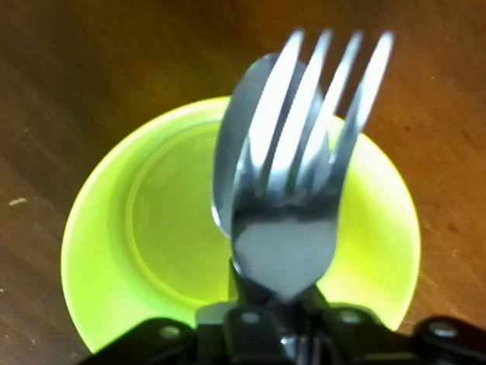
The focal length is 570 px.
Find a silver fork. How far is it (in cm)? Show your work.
Location: (290, 174)
Edge pixels: (247, 142), (346, 169)
Span in the image = sqrt((346 - 247)^2 + (169 - 142)^2) = 103 px
Physical span: about 3.0 cm
Distance = focal length * physical span / span in the image = 570 * 3.0 / 103 = 16.6 cm
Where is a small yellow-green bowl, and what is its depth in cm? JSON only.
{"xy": [146, 247], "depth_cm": 23.6}
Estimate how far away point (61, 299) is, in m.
0.248
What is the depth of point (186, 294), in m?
0.246
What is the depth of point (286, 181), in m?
0.158
